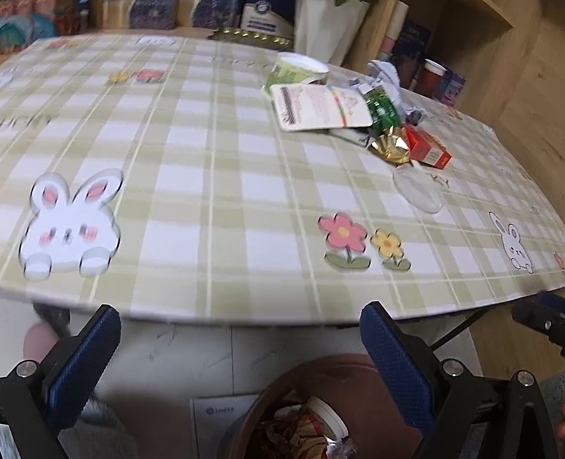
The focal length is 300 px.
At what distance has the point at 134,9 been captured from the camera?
0.546m

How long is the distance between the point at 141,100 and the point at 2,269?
234mm

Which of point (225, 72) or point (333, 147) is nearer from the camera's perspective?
point (333, 147)

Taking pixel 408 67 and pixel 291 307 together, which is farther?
pixel 408 67

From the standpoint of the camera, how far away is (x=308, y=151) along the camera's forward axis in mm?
294

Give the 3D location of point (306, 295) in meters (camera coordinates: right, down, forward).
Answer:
(0.015, 0.041, 0.183)

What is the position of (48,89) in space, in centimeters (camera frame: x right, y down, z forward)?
(-28.4, -17.6, 26.1)

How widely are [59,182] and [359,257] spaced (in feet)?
0.764

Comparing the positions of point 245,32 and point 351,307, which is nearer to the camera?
point 351,307

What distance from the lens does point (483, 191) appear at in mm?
385

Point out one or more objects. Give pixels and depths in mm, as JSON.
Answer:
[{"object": "pale green tub", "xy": [296, 70], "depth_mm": 327}]

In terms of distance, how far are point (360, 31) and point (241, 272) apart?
2.360 ft

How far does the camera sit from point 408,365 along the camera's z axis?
75mm

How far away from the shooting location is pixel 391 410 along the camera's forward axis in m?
0.348

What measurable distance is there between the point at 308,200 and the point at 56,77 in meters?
0.372

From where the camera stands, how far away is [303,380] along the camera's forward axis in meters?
0.324

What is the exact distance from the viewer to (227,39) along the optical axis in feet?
2.046

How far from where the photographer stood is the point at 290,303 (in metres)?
0.175
